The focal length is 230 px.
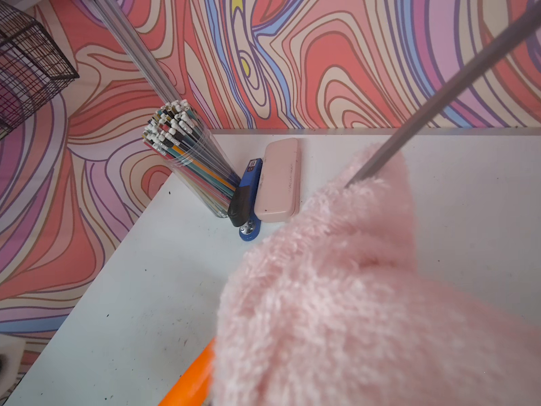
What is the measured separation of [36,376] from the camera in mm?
406

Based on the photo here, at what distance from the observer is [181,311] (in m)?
0.363

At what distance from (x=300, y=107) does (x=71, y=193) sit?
52.9 centimetres

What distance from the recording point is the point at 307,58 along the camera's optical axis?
40.0 cm

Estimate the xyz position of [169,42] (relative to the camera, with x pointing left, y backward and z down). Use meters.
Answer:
(0.227, -0.508, -0.337)

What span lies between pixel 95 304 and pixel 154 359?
8.21 inches

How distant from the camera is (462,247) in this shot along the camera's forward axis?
26.2 cm

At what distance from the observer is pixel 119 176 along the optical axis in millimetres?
568

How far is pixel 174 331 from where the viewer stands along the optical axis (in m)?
0.348

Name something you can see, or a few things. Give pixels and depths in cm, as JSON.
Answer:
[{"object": "pale pink fluffy rag", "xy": [343, 298], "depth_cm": 5.1}]

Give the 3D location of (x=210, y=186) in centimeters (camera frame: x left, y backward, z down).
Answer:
(10.0, -37.9, -2.6)

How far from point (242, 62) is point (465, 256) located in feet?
1.560

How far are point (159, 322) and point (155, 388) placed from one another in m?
0.083

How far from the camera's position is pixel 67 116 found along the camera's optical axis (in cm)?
47.2

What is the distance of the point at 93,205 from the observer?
0.533 m

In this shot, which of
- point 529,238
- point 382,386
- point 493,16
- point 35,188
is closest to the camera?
point 382,386

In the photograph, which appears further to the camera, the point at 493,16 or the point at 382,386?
the point at 493,16
